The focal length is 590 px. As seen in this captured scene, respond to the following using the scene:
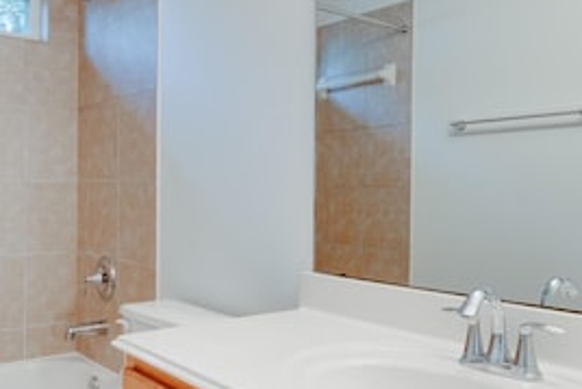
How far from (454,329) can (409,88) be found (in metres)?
0.57

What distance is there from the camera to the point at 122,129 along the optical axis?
2.52 m

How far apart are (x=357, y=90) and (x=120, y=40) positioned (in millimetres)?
1414

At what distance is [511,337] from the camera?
44.6 inches

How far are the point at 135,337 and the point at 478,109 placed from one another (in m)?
0.88

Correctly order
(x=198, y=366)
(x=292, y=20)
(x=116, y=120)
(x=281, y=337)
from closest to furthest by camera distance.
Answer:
(x=198, y=366) < (x=281, y=337) < (x=292, y=20) < (x=116, y=120)

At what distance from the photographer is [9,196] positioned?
270cm

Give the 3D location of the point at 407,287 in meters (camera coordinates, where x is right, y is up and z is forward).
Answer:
(0.26, -0.21, 1.35)

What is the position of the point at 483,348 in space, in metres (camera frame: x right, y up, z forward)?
(0.35, -0.29, 1.11)

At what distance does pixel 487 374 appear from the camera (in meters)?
1.04

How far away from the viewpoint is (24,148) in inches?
108

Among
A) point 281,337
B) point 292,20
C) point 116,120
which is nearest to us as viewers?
point 281,337

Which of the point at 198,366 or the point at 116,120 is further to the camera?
the point at 116,120

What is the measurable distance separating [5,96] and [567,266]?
248 cm

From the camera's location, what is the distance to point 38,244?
2782 mm

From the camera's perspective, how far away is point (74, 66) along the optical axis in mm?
2893

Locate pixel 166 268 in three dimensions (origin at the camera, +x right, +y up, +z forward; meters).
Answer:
(-0.47, -0.27, 2.20)

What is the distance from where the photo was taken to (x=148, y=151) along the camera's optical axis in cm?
233

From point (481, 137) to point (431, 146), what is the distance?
128 mm

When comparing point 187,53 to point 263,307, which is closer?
point 263,307

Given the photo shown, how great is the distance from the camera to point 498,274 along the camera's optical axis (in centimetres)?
122

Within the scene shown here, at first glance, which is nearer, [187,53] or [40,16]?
[187,53]

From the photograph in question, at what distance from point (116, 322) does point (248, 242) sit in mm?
1005
